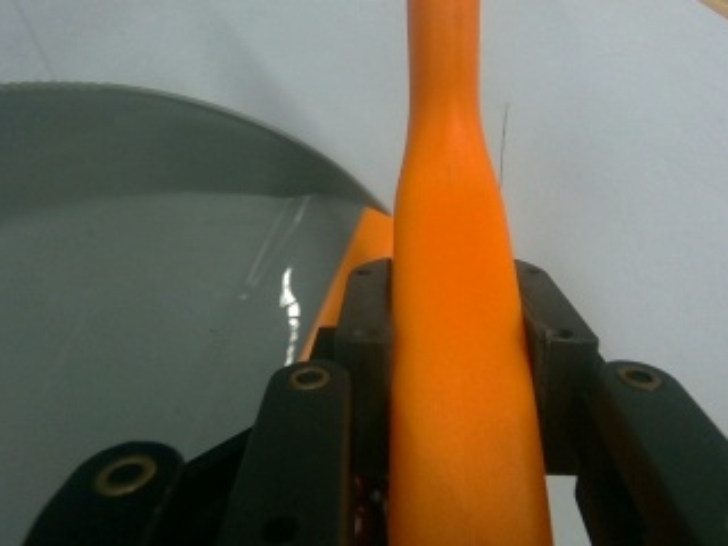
1. Which object lies further away from the lens, the surface at [319, 315] or the surface at [356, 142]?
the surface at [356, 142]
2. Give me the depth of the surface at [353, 42]. Write numbers in words.
twenty-two centimetres
3. What depth does the camera see the surface at [285, 178] at? Write numbers in words.
seventeen centimetres
4. distance from camera to the surface at [606, 62]? Write numbers in words.
twenty-two centimetres
5. What's the depth to the surface at [633, 199]? Write numbers in words.
eighteen centimetres
6. How far does the surface at [490, 435] lie from the point of view of this shot? Write numbers in words.
seven centimetres
7. how far is it the surface at [353, 42] to the surface at [356, 142]
Write numbers in words.
six centimetres
